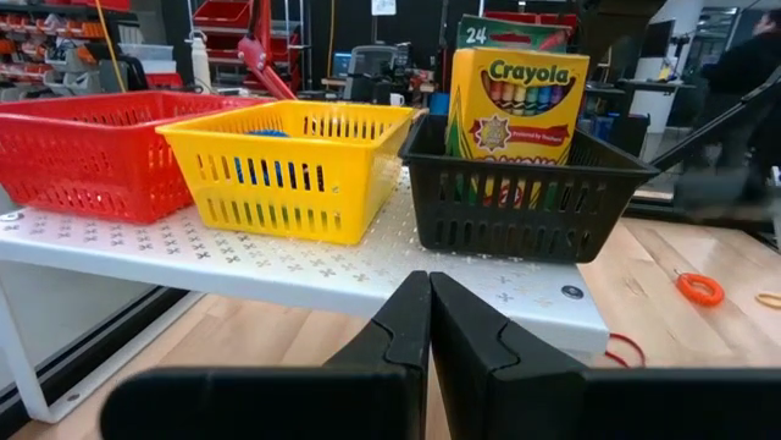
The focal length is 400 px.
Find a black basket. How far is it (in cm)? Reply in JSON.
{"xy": [549, 230], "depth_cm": 18.9}
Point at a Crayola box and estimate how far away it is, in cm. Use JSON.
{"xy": [516, 87], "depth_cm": 22.2}
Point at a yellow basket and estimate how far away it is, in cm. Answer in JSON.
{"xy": [302, 185], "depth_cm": 19.3}
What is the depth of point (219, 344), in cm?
33.5
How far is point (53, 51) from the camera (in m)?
2.267
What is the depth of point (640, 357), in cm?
34.4
